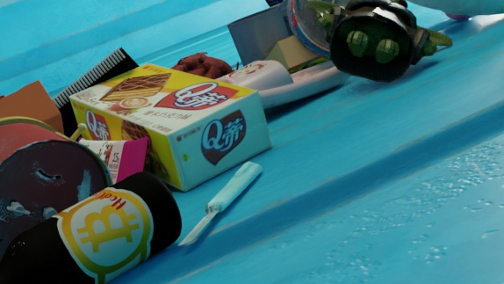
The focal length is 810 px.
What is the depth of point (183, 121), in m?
0.813
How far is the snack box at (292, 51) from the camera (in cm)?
110.2
